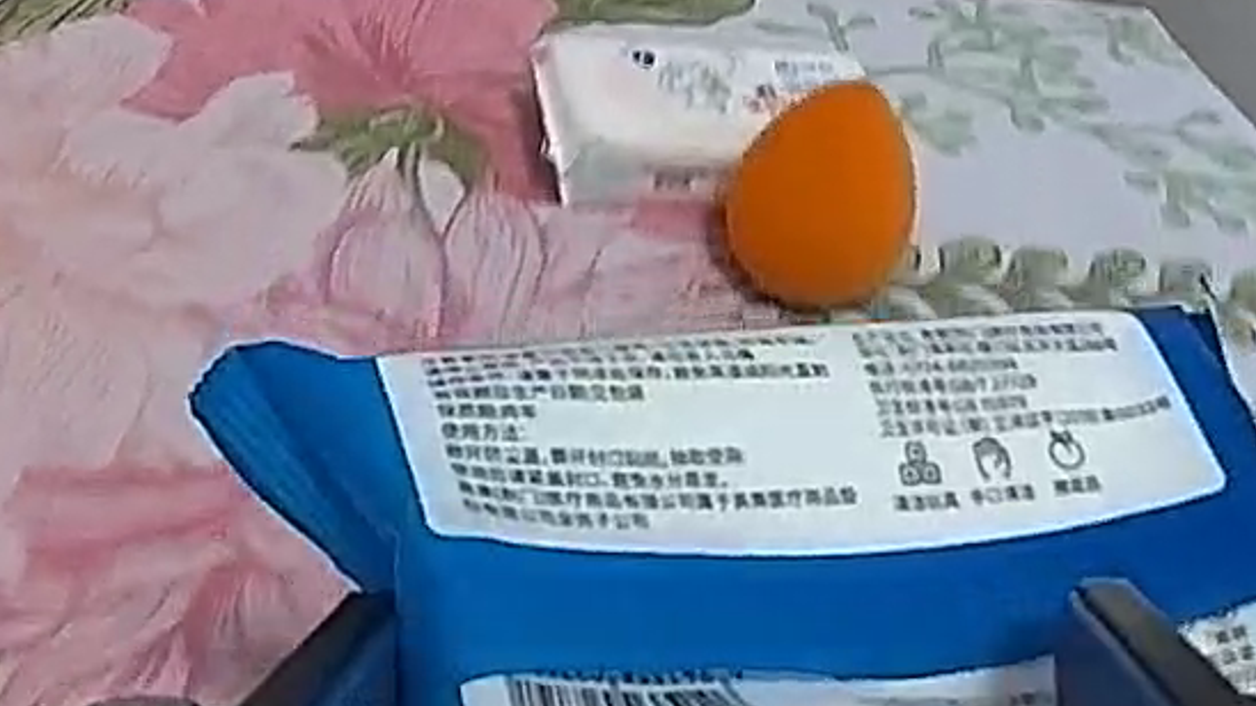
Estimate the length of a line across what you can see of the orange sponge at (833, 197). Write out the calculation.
Real size ≈ 4.3 cm
Endpoints: (715, 217), (914, 184)
Size in pixels = sqrt((914 - 715)^2 + (217 - 184)^2) = 202 px
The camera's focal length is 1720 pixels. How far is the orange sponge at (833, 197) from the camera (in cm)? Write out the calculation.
Distance = focal length * real size / size in pixels = 1720 * 4.3 / 202 = 36.6 cm
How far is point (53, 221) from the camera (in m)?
0.335
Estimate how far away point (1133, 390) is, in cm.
18.6
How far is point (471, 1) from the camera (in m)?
0.445
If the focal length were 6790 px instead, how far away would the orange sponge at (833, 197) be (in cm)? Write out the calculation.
Distance = focal length * real size / size in pixels = 6790 * 4.3 / 202 = 144.5 cm
